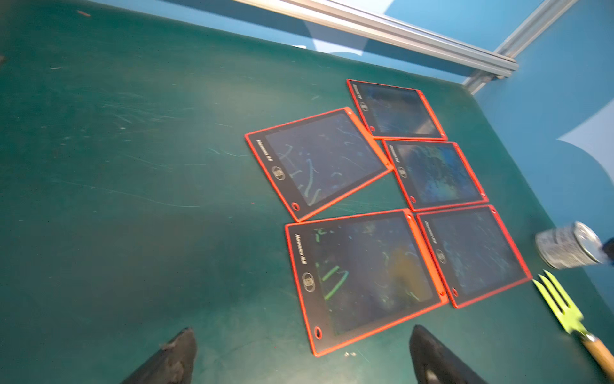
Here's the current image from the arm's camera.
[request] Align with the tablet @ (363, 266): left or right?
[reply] right
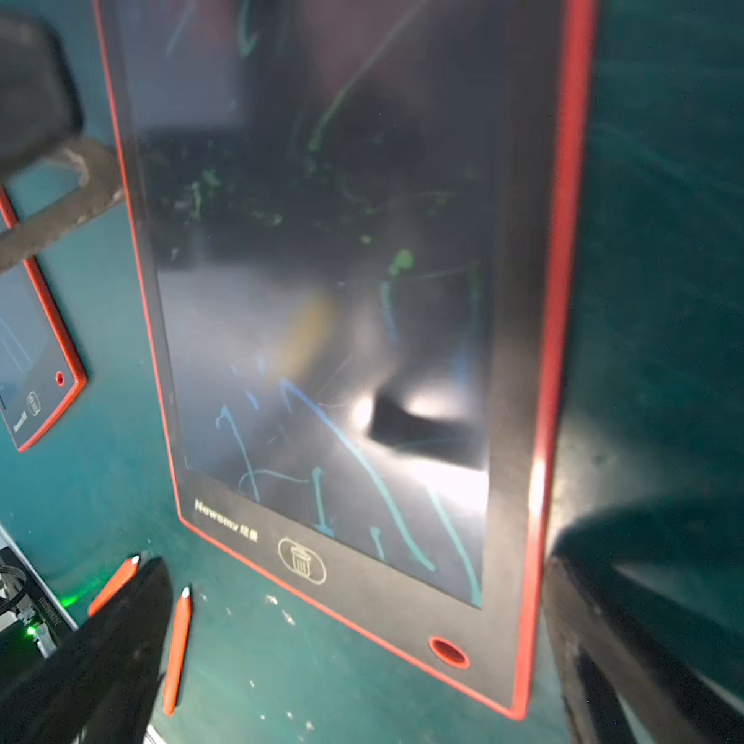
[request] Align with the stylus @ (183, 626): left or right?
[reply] left
